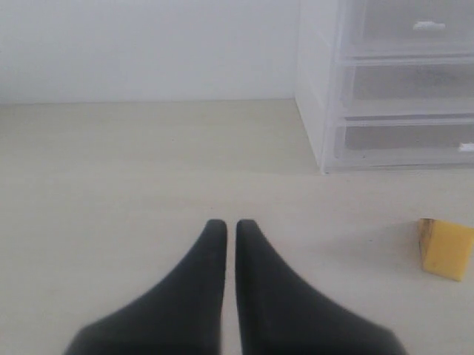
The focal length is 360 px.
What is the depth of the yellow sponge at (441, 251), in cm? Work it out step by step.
Real size ≈ 5.0 cm
Endpoints: (437, 274), (448, 222)
Apparent size = √((448 − 437)² + (274 − 222)²) = 53 px
Distance = focal length × real size / apparent size = 360 × 5.0 / 53 = 34.0 cm
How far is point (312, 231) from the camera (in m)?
0.39
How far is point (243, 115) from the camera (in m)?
0.64
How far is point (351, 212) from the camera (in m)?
0.41
